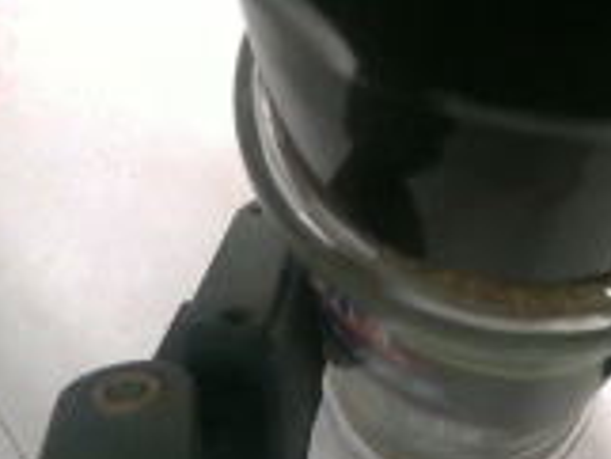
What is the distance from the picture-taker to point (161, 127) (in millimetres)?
155

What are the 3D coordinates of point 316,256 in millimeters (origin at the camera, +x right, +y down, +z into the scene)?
(1, 2, 50)

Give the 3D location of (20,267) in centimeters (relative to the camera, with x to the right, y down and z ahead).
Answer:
(-4.7, 0.6, 14.5)

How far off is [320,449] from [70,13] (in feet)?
0.33

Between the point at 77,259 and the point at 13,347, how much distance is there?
0.056 feet

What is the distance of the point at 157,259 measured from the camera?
14.3 centimetres

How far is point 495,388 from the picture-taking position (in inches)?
2.33

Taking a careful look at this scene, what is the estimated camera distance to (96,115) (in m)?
0.16

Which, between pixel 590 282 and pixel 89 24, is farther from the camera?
pixel 89 24

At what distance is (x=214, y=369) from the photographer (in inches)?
2.75

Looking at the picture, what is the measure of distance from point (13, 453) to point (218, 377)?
7.5 cm

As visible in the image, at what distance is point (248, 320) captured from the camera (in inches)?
2.83

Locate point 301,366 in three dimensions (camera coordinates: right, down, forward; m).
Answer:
(0.000, 0.013, 0.081)

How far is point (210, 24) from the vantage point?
0.16 metres

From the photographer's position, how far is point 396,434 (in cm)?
8.4

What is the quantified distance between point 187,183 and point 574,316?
4.32 inches

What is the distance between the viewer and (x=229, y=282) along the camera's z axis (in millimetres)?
79

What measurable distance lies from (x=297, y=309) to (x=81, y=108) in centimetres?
9.4

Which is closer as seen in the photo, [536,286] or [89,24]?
[536,286]

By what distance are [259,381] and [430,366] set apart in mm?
17
